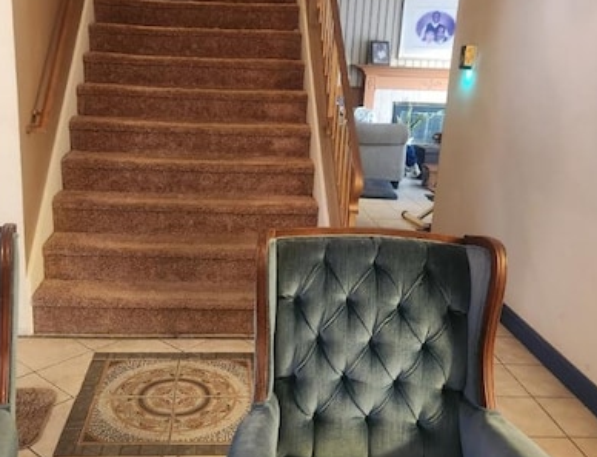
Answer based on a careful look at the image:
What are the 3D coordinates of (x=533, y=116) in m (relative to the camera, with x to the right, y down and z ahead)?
(1.11, -0.54, 3.09)

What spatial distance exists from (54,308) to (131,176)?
87 centimetres

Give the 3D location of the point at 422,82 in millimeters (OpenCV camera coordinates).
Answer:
(1781, -2129, 9270)

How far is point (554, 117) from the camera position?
287cm

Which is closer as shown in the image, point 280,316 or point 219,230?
point 280,316

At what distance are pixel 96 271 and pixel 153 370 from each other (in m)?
0.70

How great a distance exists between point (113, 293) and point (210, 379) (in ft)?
2.32

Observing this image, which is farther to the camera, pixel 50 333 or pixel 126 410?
pixel 50 333

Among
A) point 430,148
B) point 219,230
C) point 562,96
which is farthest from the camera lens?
point 430,148

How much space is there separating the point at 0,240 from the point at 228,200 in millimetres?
2045

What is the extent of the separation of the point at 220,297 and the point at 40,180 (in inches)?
41.9

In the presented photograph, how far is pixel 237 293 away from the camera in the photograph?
3.10 metres

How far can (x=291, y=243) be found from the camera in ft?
5.13

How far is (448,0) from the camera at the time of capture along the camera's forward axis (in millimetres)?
9189

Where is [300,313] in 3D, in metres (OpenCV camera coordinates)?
(0.00, 0.21, 1.56)

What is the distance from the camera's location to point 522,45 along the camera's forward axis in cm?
323

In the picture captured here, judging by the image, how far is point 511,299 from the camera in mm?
3401

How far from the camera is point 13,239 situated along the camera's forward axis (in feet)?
4.57

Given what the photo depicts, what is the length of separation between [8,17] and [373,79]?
23.7ft

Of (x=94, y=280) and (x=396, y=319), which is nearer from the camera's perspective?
(x=396, y=319)

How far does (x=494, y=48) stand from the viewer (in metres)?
3.57

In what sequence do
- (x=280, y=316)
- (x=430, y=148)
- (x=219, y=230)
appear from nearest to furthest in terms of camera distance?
(x=280, y=316) < (x=219, y=230) < (x=430, y=148)

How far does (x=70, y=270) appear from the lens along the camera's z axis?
3.09 m
